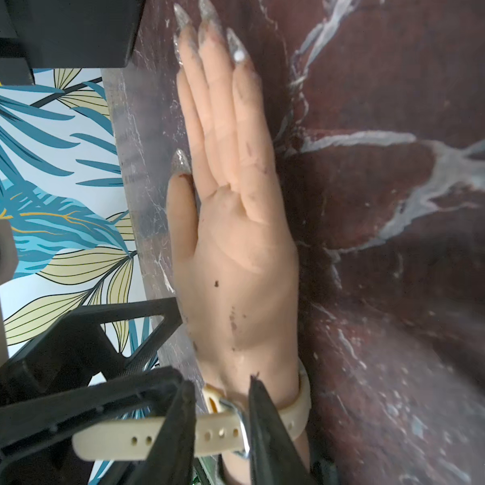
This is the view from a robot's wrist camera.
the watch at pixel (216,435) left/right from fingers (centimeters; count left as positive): 0.2
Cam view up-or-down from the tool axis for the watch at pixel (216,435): down
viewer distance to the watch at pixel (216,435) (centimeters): 11.2
